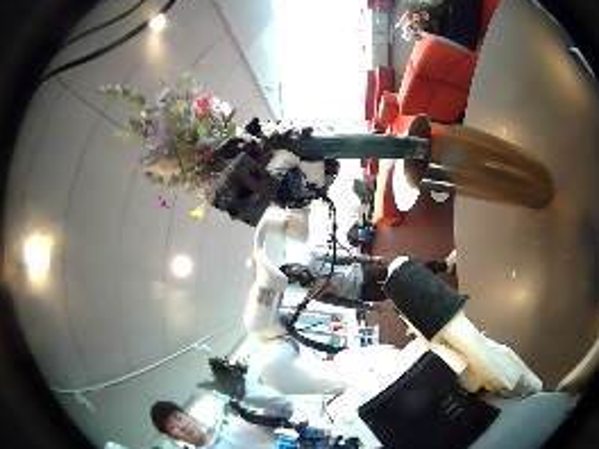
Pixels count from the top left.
If you stretched a string from the spot at pixel (x=248, y=82) straight to the spot at pixel (x=427, y=198), how long would it be?
A. 6.74 m
B. 1.80 m
C. 3.49 m
D. 0.93 m
C
Can you tell how far the spot at pixel (x=427, y=198) is from the camera?
A. 1.88 m
B. 1.18 m
A
What distance separates the spot at pixel (x=248, y=82) from the camera?
A. 1.66 m
B. 1.13 m
C. 2.46 m
C
distance the spot at pixel (x=407, y=123) and the spot at pixel (x=259, y=180)
A. 0.46 m
B. 2.05 m
C. 4.31 m
D. 0.98 m
B
